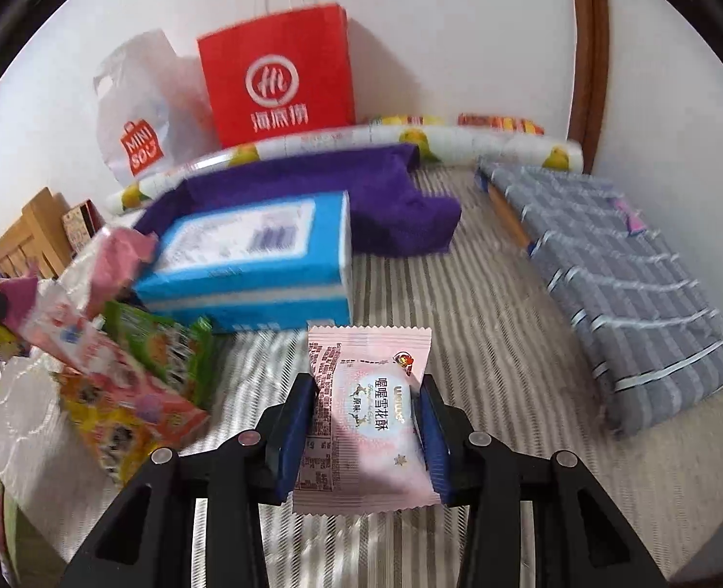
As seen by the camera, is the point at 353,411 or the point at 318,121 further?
the point at 318,121

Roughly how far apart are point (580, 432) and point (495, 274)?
142mm

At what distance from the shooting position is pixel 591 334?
5.77 inches

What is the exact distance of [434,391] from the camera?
3.98 inches

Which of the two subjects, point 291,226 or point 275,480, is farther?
point 291,226

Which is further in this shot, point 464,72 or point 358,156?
point 464,72

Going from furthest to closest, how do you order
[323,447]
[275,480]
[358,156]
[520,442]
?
[358,156], [520,442], [323,447], [275,480]

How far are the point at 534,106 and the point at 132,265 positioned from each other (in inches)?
27.02

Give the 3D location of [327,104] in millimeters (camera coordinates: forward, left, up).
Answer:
(388, 53, 289)

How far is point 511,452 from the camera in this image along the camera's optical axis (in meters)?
0.066

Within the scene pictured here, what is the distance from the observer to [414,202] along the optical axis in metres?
0.236

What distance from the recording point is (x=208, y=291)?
6.87 inches

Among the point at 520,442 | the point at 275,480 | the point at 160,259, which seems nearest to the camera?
the point at 275,480

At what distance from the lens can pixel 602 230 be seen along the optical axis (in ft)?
0.774

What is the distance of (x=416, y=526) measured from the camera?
0.107 m

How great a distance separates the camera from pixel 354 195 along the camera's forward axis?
335 mm

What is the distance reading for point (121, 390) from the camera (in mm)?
108

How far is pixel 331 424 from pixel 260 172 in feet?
1.304

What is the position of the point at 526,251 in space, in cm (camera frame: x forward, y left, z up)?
(24.7, -15.4, 4.1)

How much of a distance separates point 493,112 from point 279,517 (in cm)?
66.6

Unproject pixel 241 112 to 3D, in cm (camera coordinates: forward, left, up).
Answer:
(39.1, 19.4, 29.5)

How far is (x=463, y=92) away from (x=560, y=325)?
1.610 ft

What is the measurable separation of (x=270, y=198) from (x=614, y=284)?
383mm
